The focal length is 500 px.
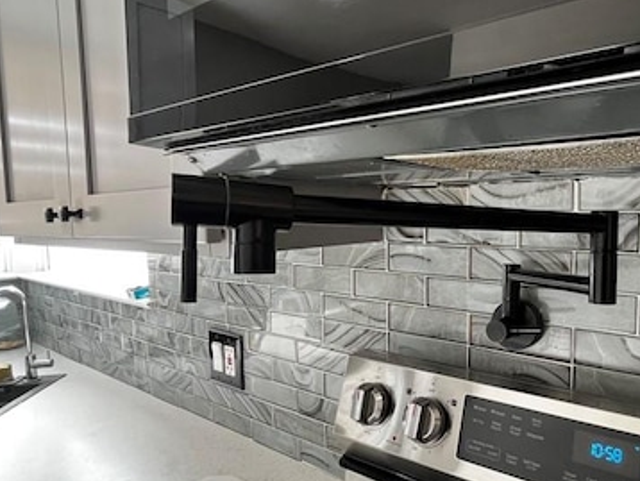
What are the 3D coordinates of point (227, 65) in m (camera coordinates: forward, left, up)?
(0.49, 0.08, 0.16)

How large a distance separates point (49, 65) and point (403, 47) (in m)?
1.04

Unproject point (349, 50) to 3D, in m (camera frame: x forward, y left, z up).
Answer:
(0.36, -0.02, 0.13)

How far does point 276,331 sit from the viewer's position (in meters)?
1.21

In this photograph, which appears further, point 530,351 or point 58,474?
point 58,474

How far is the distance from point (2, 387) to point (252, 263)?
1909mm

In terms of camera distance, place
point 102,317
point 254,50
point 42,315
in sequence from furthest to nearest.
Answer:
point 42,315
point 102,317
point 254,50

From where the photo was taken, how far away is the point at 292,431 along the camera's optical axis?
3.87ft

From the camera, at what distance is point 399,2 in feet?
1.09

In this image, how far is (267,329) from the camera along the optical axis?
4.06ft

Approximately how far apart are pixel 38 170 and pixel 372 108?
1159 mm

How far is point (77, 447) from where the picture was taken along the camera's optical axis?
1.35 metres

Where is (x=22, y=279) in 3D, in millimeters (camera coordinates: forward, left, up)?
(2537, 1284, -180)

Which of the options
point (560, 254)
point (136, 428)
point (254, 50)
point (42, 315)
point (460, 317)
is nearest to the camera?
point (254, 50)

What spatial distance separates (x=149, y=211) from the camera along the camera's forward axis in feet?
2.84

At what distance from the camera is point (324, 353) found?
1.09m

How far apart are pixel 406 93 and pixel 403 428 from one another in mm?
627

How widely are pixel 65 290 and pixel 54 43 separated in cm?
129

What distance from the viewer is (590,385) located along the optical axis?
648mm

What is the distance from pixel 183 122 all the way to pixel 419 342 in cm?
54

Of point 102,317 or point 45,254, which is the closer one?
point 102,317

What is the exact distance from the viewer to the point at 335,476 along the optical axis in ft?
3.52

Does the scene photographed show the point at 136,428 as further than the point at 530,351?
Yes
